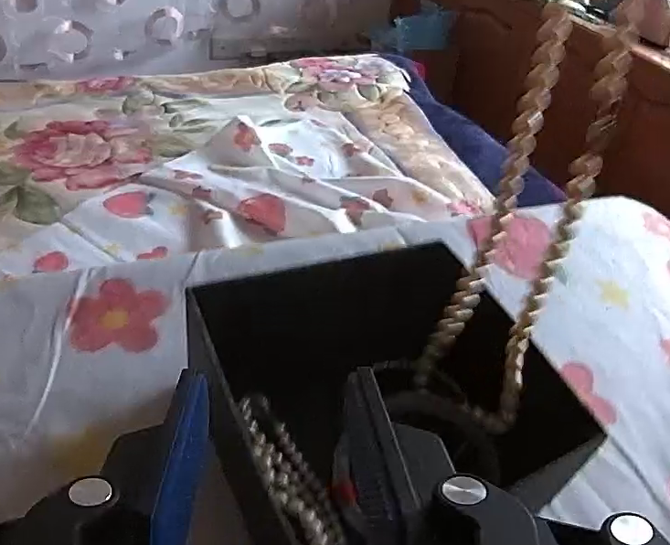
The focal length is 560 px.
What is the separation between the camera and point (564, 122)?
154.0 cm

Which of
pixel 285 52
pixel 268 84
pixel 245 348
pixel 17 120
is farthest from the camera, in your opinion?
pixel 285 52

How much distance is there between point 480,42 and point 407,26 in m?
0.26

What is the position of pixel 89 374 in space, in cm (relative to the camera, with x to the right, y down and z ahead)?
(-11.5, 4.9, 24.5)

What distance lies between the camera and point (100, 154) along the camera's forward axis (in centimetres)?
91.7

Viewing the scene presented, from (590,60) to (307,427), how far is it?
1.52 m

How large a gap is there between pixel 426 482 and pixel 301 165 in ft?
3.05

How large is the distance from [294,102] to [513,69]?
86.3cm

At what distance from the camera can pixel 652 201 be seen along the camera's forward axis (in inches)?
52.27

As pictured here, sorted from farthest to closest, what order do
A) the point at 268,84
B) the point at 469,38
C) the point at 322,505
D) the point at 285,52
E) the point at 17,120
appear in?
the point at 285,52
the point at 469,38
the point at 268,84
the point at 17,120
the point at 322,505

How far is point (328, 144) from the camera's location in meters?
1.04

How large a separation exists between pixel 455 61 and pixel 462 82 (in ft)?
0.26

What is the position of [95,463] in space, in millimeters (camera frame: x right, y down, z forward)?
(-98, 81, 210)

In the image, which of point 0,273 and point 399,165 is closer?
point 0,273

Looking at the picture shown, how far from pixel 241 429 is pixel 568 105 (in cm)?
161.1

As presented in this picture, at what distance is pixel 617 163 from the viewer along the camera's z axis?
1.40 meters

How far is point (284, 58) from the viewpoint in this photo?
2.03 m

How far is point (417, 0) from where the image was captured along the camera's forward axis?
197.6 centimetres

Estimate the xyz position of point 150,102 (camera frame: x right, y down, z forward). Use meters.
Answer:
(-0.384, -0.356, 1.099)

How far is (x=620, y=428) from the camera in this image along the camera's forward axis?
0.27 metres

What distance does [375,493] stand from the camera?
0.277 ft

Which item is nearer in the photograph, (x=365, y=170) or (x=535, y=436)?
(x=535, y=436)

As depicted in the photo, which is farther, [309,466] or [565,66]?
[565,66]
